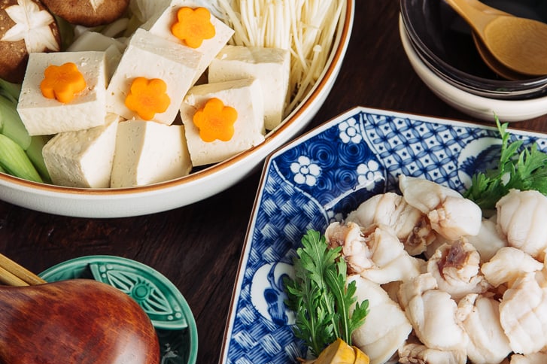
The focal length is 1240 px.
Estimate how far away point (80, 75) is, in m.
0.705
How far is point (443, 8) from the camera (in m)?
0.785
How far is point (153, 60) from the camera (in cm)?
71.7
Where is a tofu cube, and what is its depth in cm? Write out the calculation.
Location: (153, 68)
Edge pixels: (107, 102), (192, 49)
Span in pixels = √((192 - 107)² + (102 - 49)²) = 100 px
True span ≈ 5.8 cm
Depth = focal length × true span / span in pixels = 1240 × 5.8 / 100 = 71.9 cm
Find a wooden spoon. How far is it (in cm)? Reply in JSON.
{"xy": [483, 18], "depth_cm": 76.3}
